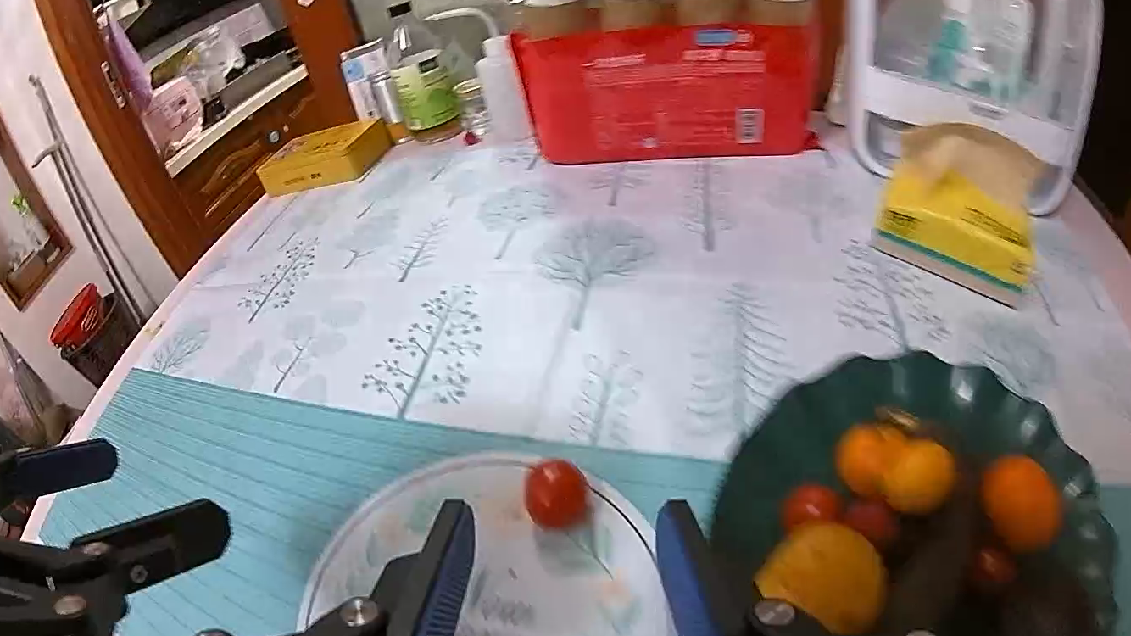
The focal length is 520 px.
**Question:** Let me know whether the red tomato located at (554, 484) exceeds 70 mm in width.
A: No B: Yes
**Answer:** A: No

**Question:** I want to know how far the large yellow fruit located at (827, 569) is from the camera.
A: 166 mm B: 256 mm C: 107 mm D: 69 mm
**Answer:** A: 166 mm

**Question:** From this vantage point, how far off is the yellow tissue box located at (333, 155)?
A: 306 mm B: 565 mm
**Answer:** B: 565 mm

